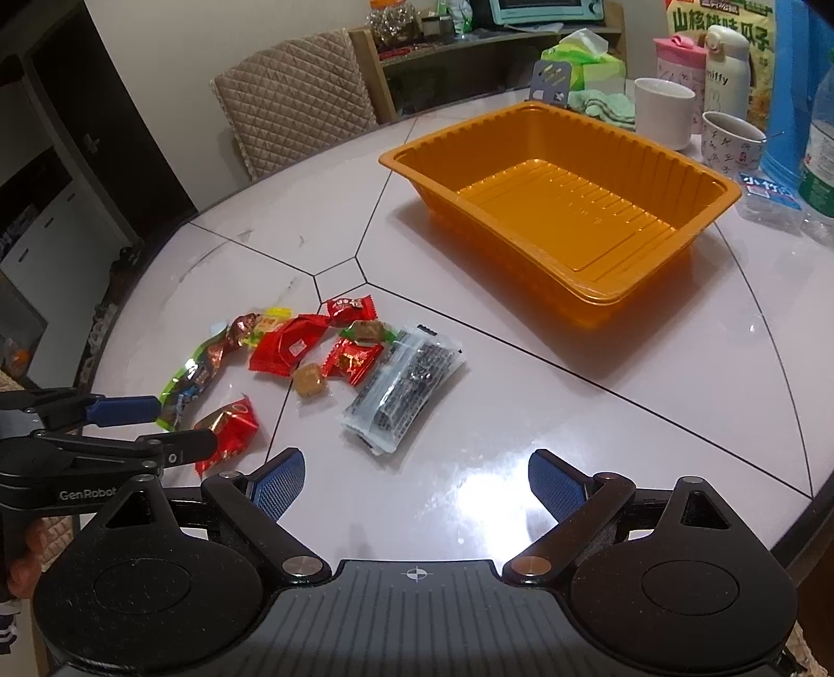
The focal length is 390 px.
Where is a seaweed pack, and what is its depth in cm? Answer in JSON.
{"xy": [404, 386], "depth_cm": 24.1}
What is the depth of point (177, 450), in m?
0.184
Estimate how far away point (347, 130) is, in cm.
105.0
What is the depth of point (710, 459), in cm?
18.3
